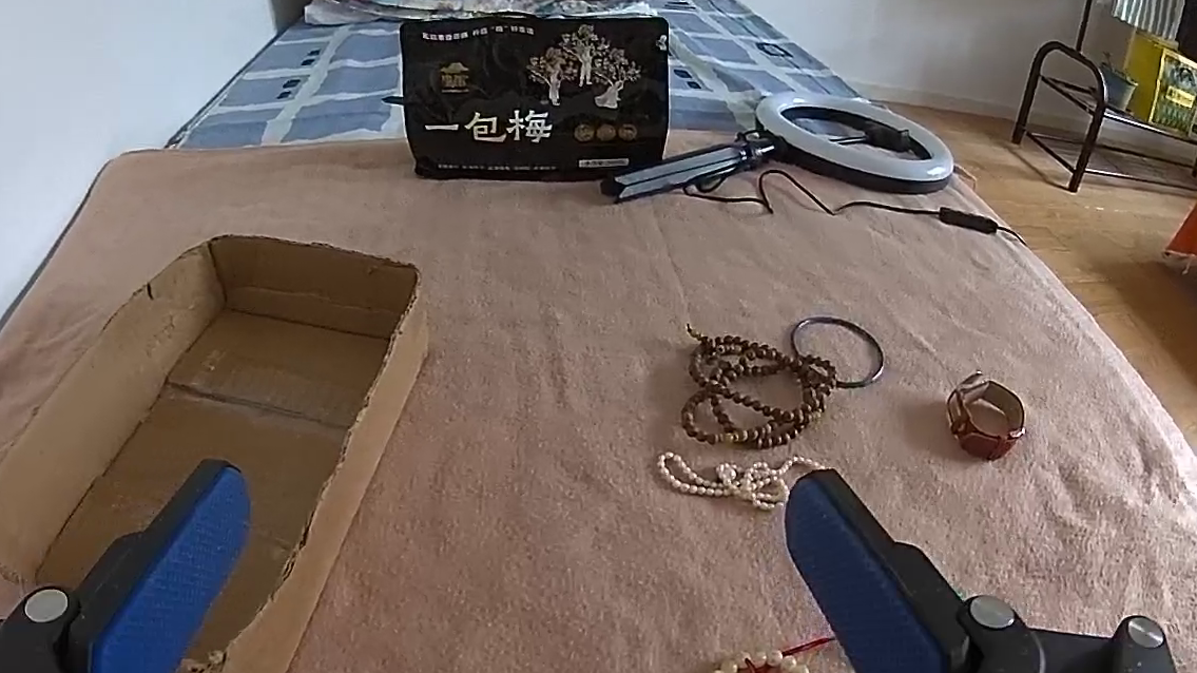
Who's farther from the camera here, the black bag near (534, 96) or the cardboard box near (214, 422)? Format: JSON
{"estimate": "black bag"}
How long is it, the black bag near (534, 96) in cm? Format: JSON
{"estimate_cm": 23.8}
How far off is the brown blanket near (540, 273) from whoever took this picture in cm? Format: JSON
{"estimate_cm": 48.2}
